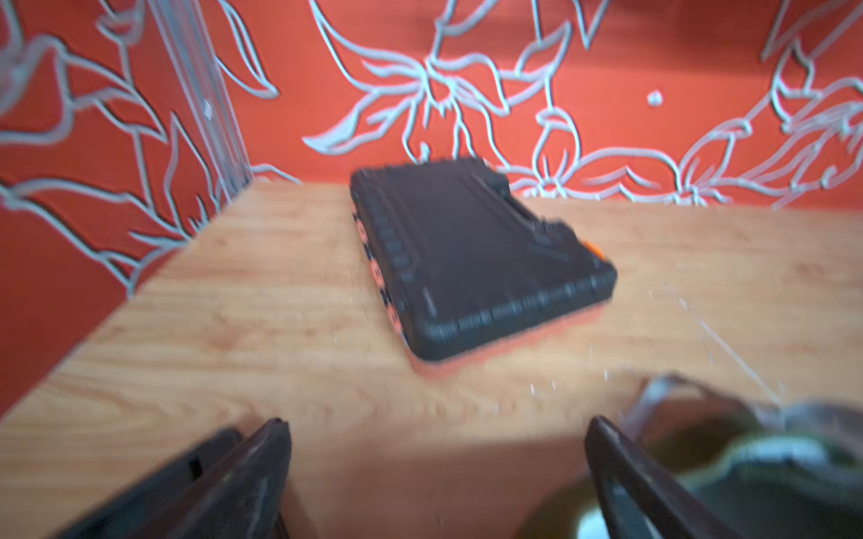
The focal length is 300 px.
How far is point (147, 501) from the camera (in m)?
0.151
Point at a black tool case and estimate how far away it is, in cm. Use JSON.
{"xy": [472, 261], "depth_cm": 25.3}
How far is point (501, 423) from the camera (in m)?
0.212
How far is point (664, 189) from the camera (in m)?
0.503
